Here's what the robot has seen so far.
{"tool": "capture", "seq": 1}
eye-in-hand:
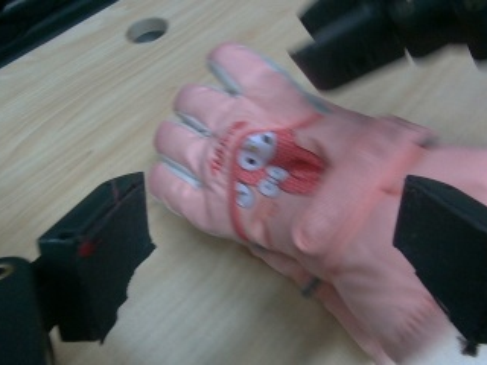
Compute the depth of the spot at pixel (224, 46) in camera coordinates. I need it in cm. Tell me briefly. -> Roughly 20.4 cm from the viewpoint.
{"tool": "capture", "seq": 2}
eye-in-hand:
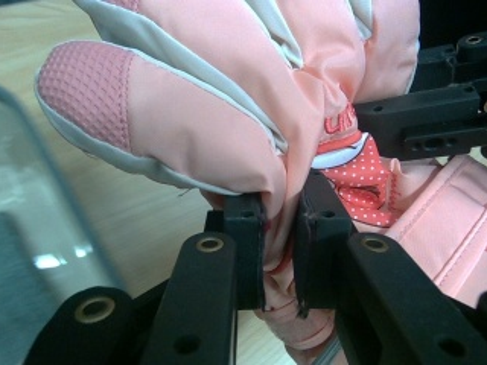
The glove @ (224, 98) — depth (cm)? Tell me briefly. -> Maybe 7.8 cm.
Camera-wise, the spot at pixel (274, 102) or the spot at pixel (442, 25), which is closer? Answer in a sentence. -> The spot at pixel (274, 102) is closer to the camera.
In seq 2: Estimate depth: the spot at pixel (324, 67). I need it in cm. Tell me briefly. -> Looks like 8.9 cm.
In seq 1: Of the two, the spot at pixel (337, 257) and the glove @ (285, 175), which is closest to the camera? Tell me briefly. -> Going with the spot at pixel (337, 257).
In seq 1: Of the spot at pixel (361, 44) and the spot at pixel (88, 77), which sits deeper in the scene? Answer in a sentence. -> It would be the spot at pixel (88, 77).
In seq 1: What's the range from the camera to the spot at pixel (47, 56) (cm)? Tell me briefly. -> About 36.9 cm from the camera.
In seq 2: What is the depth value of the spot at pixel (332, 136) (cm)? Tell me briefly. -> Close to 9.7 cm.
